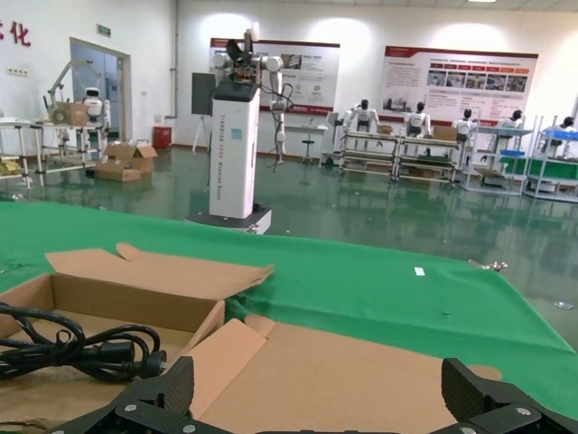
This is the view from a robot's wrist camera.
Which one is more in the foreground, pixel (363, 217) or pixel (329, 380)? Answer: pixel (329, 380)
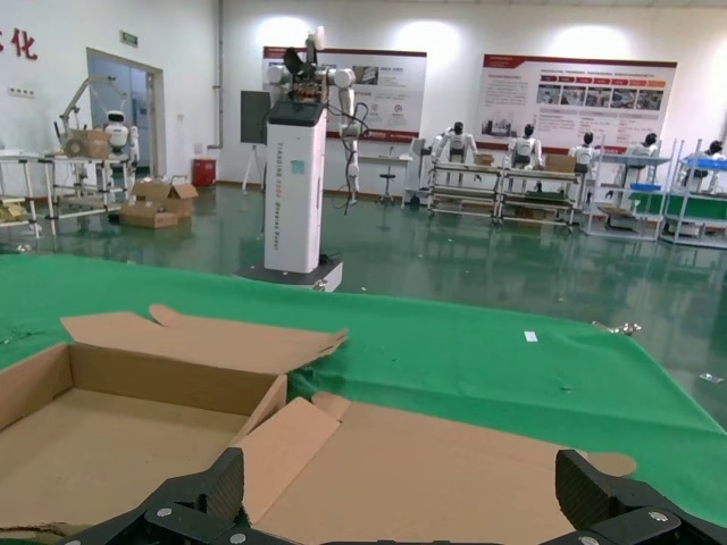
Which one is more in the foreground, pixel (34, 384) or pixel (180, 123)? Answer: pixel (34, 384)
